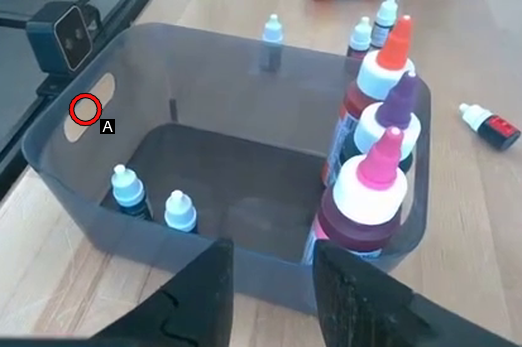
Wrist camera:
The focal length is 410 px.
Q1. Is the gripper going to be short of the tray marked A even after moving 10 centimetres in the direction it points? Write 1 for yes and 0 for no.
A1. 1

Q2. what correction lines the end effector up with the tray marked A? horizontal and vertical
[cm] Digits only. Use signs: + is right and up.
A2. [-10.9, 1.6]

